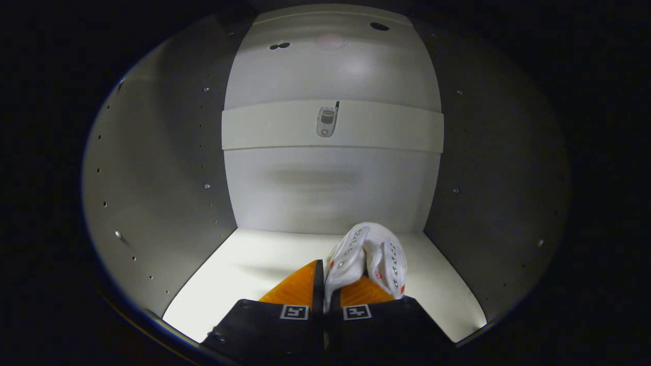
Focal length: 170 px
Q: Estimate, in the real 3D scene, the distance from point <237, 295> to the point located at <243, 275>.
A: 3.5 centimeters
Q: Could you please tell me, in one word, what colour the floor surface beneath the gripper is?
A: White
Q: please estimate depth for point <401, 91>
A: 19.5 centimeters
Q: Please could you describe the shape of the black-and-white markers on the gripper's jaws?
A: Small and roughly square
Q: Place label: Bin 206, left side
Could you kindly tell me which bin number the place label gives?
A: Bin 206
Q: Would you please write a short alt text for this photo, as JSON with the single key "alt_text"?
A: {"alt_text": "Wrist camera view of a gripper with orange-tipped jaws holding a crumpled white item with markings inside a pale enclosure"}
Q: Compute the depth of point <260, 133> in camera coordinates.
A: 22.4 centimeters
Q: Depth comparison between point <278, 125> and the point located at <243, 275>: which is farther?
A: Point <278, 125>
